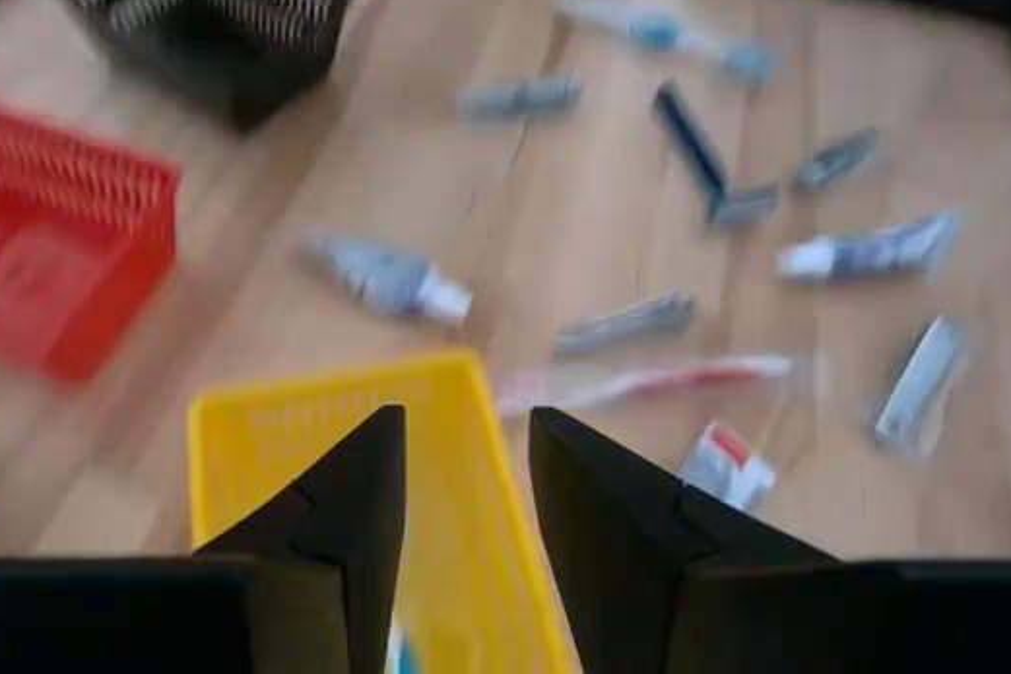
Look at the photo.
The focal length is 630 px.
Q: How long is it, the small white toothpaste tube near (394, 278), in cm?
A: 9.2 cm
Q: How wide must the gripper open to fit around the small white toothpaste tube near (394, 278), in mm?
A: 32 mm
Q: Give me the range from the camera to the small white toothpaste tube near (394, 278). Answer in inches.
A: 12.4 in
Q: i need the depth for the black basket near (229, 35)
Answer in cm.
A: 42.9 cm
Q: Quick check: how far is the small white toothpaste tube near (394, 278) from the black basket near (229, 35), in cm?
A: 24.0 cm
